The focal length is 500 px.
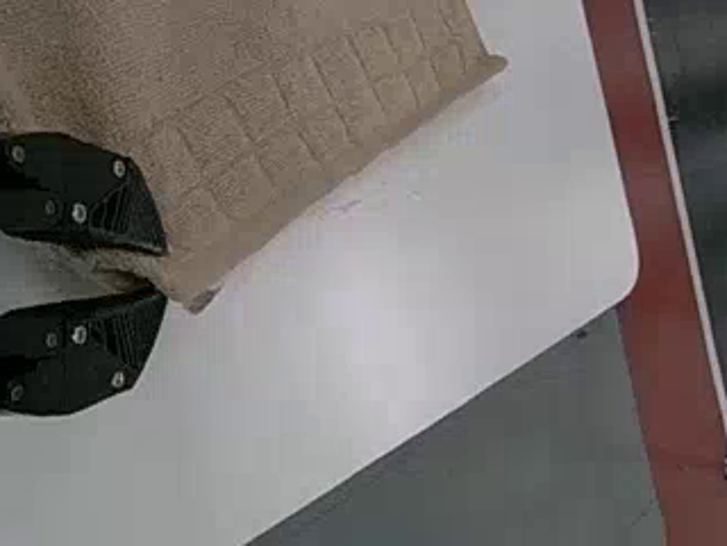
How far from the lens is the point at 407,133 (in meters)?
0.301

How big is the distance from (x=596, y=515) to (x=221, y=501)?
207.5 cm

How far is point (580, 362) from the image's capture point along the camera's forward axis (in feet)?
6.269

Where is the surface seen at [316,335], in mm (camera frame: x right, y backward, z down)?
(-25, -258, 33)

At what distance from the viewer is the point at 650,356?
89.67 inches

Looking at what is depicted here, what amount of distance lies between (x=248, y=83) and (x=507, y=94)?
21.8 cm

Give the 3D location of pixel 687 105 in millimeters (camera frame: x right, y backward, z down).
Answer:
(1799, -2845, -933)

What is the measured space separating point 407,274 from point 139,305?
0.165 metres

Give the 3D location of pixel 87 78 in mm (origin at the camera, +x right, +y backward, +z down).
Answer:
(-111, -189, -78)

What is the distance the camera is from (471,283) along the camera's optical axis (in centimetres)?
33.2

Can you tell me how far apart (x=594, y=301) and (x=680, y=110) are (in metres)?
2.949

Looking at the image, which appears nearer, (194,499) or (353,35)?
(194,499)

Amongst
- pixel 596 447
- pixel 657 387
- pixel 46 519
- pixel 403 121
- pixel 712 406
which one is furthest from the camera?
pixel 712 406

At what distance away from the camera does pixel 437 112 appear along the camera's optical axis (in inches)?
12.57

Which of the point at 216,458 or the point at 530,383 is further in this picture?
the point at 530,383

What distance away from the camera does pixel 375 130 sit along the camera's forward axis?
0.933ft

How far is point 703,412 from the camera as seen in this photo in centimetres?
256.6

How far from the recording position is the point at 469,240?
0.335 m

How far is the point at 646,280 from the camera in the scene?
7.601 feet

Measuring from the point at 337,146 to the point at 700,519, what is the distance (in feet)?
9.748

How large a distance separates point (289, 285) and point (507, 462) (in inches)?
61.10

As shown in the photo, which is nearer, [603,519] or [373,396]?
[373,396]

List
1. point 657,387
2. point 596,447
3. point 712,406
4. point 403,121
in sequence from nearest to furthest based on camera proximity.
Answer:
1. point 403,121
2. point 596,447
3. point 657,387
4. point 712,406
